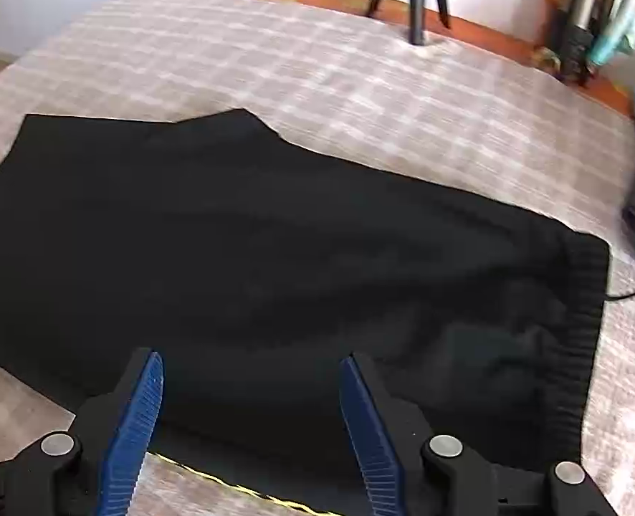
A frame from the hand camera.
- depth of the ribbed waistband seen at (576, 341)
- Around 21.5 centimeters
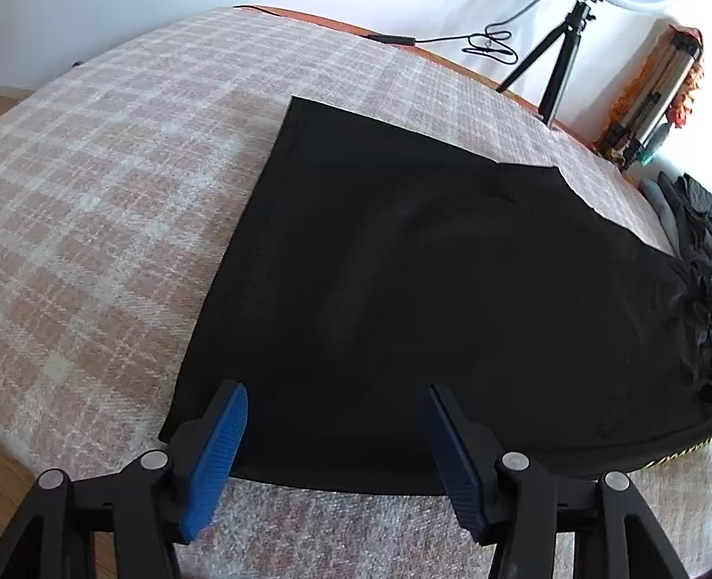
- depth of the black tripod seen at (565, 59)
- Around 37.4 centimeters
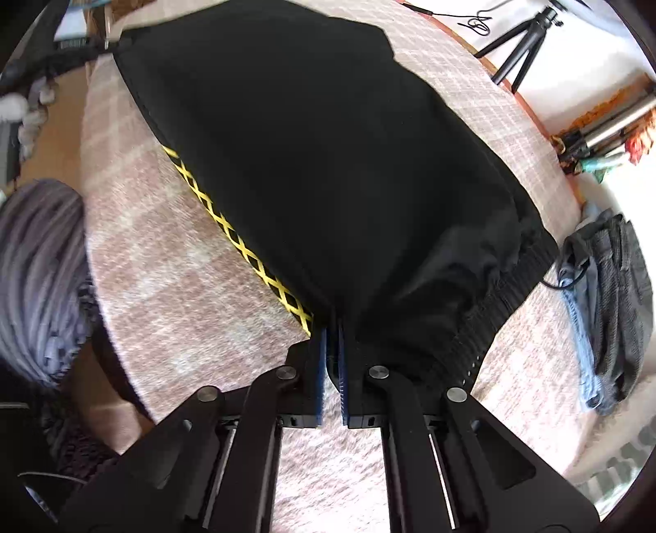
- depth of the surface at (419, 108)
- Around 17.0 centimeters
